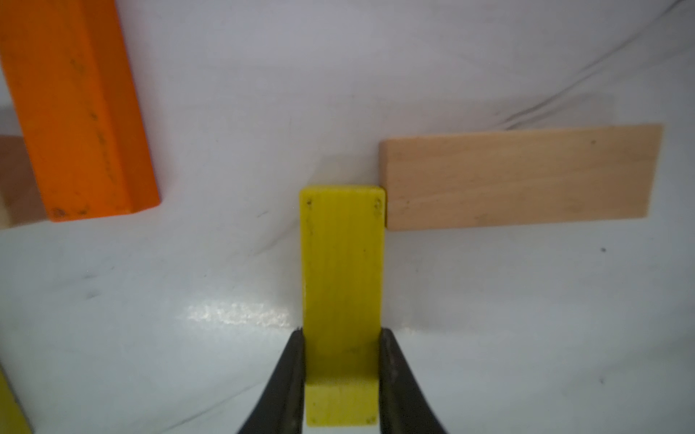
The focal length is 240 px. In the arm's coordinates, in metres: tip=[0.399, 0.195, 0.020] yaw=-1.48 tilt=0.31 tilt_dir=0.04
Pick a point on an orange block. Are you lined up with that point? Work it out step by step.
Orange block: pixel (66, 67)
Going straight down, the gripper lands at: (341, 347)
Error right in the picture ~ -0.080 m
Error up in the picture ~ 0.091 m
Picture right, in the arm's axes = (cos(yaw), sin(yaw)) = (cos(-1.48), sin(-1.48)) = (0.091, -0.996)
Picture up, in the arm's axes = (-sin(yaw), cos(yaw)) = (0.996, 0.091)
Move = error right * picture right + error up * picture up = -0.080 * (0.091, -0.996) + 0.091 * (0.996, 0.091) = (0.083, 0.088) m
Target = tip + move = (0.399, 0.195) + (0.083, 0.088) = (0.482, 0.283) m
Distance to move = sqrt(0.083**2 + 0.088**2) = 0.121 m
Lined up (within 0.02 m)? 0.121 >= 0.02, so no
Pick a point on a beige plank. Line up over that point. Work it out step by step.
Beige plank: pixel (500, 178)
Going straight down, the gripper lands at: (341, 347)
Error right in the picture ~ 0.051 m
Error up in the picture ~ 0.062 m
Picture right, in the arm's axes = (cos(yaw), sin(yaw)) = (cos(-1.48), sin(-1.48)) = (0.091, -0.996)
Picture up, in the arm's axes = (-sin(yaw), cos(yaw)) = (0.996, 0.091)
Move = error right * picture right + error up * picture up = 0.051 * (0.091, -0.996) + 0.062 * (0.996, 0.091) = (0.066, -0.045) m
Target = tip + move = (0.399, 0.195) + (0.066, -0.045) = (0.465, 0.150) m
Distance to move = sqrt(0.066**2 + (-0.045)**2) = 0.080 m
Lined up before the move (within 0.02 m)? 0.080 >= 0.02, so no
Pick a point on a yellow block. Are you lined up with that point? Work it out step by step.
Yellow block: pixel (341, 213)
Going straight down, the gripper lands at: (341, 347)
Error right in the picture ~ 0.000 m
Error up in the picture ~ 0.051 m
Picture right, in the arm's axes = (cos(yaw), sin(yaw)) = (cos(-1.48), sin(-1.48)) = (0.091, -0.996)
Picture up, in the arm's axes = (-sin(yaw), cos(yaw)) = (0.996, 0.091)
Move = error right * picture right + error up * picture up = 0.000 * (0.091, -0.996) + 0.051 * (0.996, 0.091) = (0.051, 0.005) m
Target = tip + move = (0.399, 0.195) + (0.051, 0.005) = (0.450, 0.200) m
Distance to move = sqrt(0.051**2 + 0.005**2) = 0.051 m
Lined up (within 0.02 m)? 0.051 >= 0.02, so no
